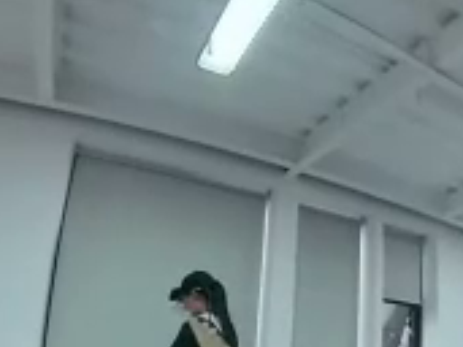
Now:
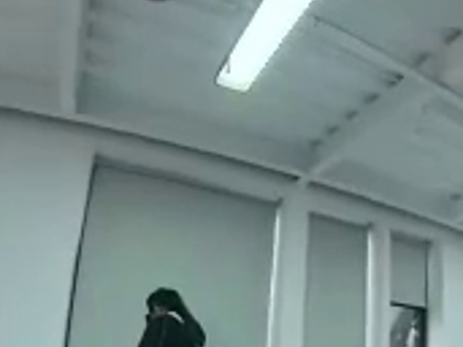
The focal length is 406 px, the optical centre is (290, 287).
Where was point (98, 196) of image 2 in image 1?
[79, 188]
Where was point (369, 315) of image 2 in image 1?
[361, 313]
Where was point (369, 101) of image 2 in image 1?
[361, 88]
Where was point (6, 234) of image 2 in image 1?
out of view
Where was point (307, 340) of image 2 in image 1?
[296, 337]
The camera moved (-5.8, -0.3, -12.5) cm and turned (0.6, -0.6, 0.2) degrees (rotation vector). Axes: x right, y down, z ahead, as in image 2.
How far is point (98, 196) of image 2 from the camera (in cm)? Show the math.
Match in image 1: (79, 188)
Lens distortion: too large to triangulate
Estimated depth ≈ 283.8 cm
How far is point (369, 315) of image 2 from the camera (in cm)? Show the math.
Match in image 1: (361, 313)
Lens distortion: small
Corrected for the turn = (361, 313) rotated by (-0.6, 0.6, -0.2) degrees = (366, 317)
Parallax in x = 366 − 369 = -3 px, too small to triangulate
Estimated depth ≈ 379.9 cm
